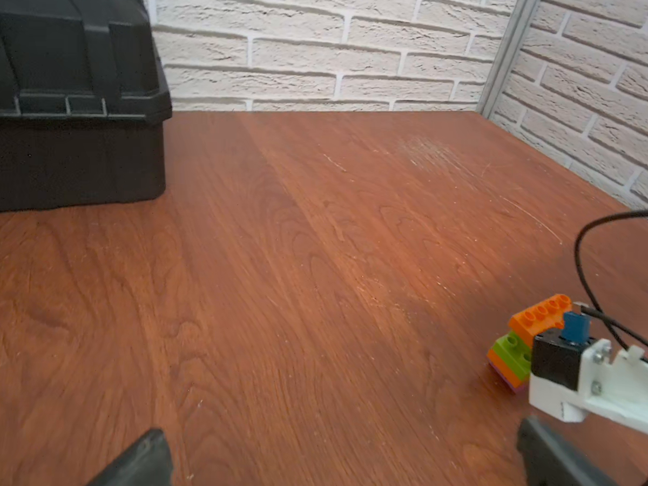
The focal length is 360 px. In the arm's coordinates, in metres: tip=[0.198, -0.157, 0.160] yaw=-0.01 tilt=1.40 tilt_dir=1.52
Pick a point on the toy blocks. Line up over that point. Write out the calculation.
Toy blocks: at (520, 345)
Going straight down, the gripper lands: below the image
Offset right in the image ~ 0.165 m
Offset up in the image ~ 0.134 m
Image right, in the arm's axes = (cos(yaw), sin(yaw)) = (cos(-0.01), sin(-0.01)) = (1.000, -0.010)
Image up, in the arm's axes = (-sin(yaw), cos(yaw)) = (0.010, 1.000)
Move = offset right * image right + offset up * image up = 0.165 * (1.000, -0.010) + 0.134 * (0.010, 1.000) = (0.166, 0.132) m
Target = tip + move = (0.198, -0.157) + (0.166, 0.132) = (0.364, -0.025) m
Length of the move = sqrt(0.166**2 + 0.132**2) = 0.212 m
Lined up before moving (within 0.02 m)? 0.212 >= 0.02, so no
